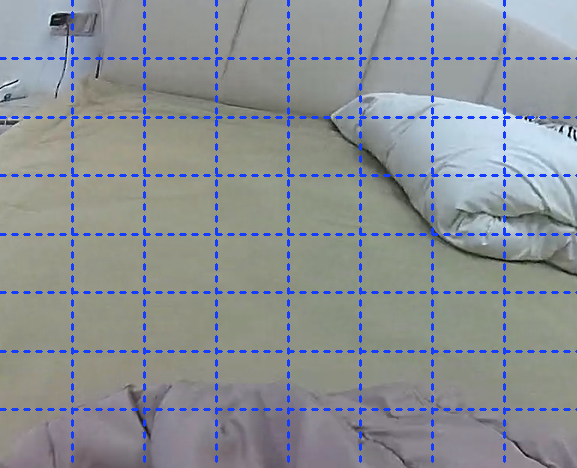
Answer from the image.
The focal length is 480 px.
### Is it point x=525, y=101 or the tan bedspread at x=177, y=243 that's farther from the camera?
point x=525, y=101

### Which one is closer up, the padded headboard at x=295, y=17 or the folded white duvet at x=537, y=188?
the folded white duvet

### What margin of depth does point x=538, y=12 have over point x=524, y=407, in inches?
44 inches

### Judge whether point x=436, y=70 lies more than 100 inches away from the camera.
no

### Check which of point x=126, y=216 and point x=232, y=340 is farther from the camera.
point x=126, y=216

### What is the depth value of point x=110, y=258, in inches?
22 inches

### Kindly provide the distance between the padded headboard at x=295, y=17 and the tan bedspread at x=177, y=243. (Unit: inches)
43 inches

